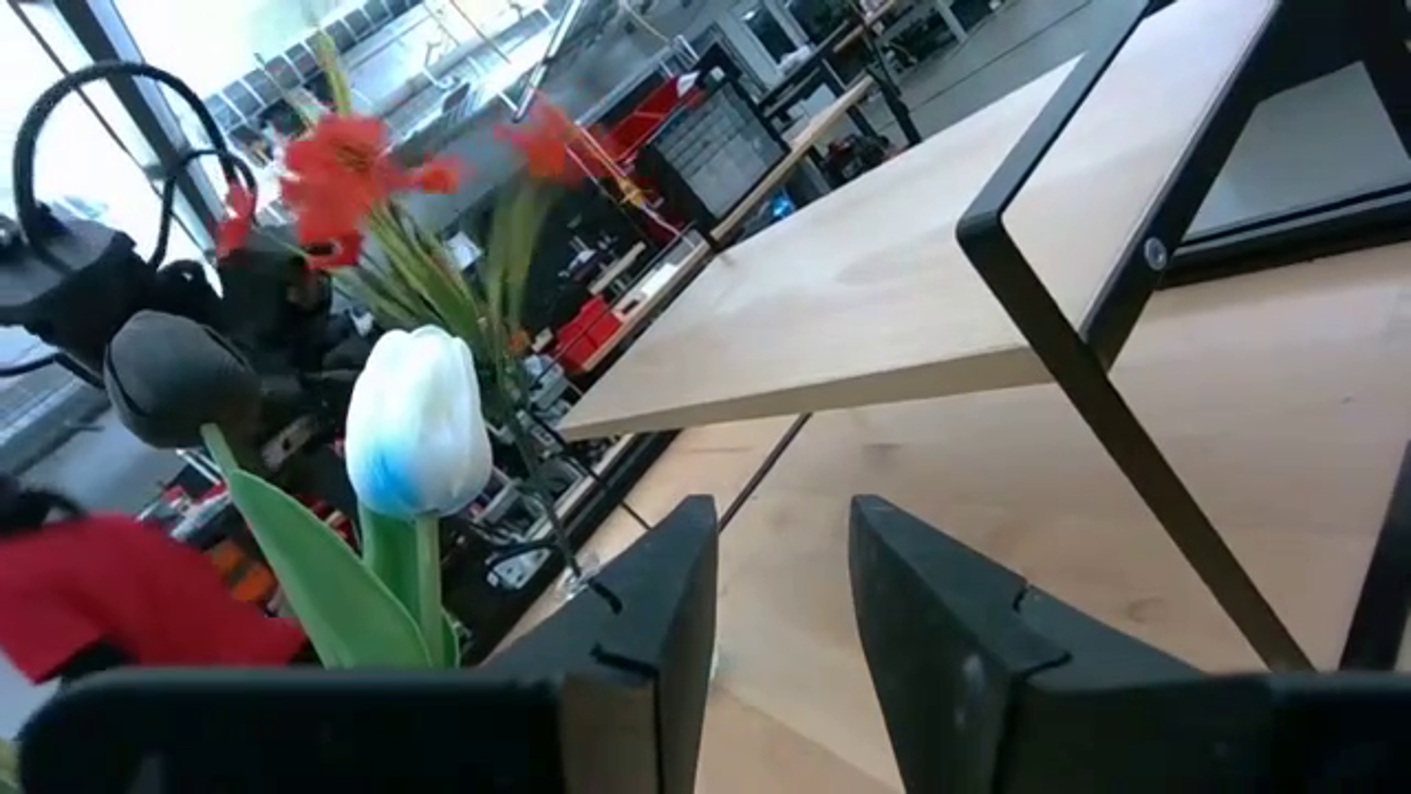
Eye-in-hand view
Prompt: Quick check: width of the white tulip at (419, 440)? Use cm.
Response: about 3.0 centimeters

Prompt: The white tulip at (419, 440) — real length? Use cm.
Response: about 4.5 centimeters

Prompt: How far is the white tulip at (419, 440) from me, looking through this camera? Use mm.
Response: about 162 millimeters

